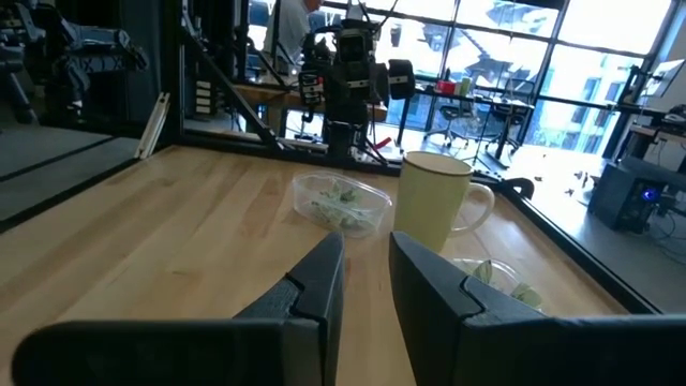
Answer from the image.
The scene depth at the smaller container at (344,205) is 50 cm.
The span of the smaller container at (344,205) from edge to edge is 14 cm.
From the cup at (436,186) to the smaller container at (344,205) it is 13 cm.
